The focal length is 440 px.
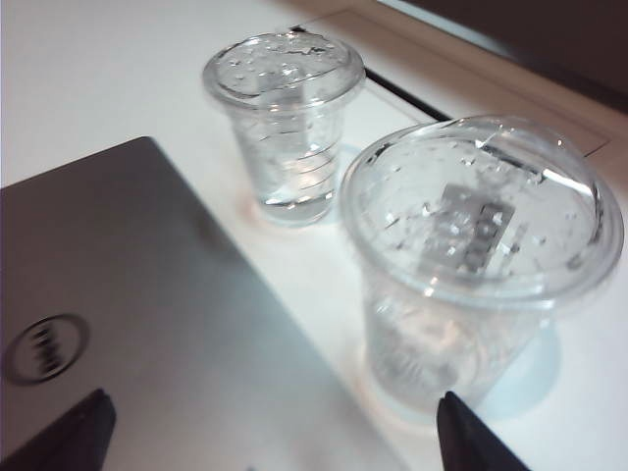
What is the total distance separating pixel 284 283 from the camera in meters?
0.289

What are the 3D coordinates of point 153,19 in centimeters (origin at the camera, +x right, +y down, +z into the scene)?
(-22.4, -29.1, 60.6)

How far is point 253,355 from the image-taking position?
0.763 feet

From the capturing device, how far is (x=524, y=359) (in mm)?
246

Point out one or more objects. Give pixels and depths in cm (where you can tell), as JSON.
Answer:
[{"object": "laptop", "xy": [119, 295], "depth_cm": 26.4}, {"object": "coffee cup", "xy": [471, 266]}]

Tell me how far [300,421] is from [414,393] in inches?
2.51

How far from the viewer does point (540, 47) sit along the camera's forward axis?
436 millimetres

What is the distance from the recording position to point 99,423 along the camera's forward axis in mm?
89

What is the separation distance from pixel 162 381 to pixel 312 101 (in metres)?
0.167

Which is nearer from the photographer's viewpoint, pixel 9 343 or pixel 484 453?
pixel 484 453

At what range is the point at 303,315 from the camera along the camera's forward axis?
0.890 ft

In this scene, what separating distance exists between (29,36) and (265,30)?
314 mm

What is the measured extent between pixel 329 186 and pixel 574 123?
242 mm

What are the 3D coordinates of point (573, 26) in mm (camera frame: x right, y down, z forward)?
(227, -186, 400)

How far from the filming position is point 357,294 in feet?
0.919

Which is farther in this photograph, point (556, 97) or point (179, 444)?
point (556, 97)

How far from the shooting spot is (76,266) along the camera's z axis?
0.925ft
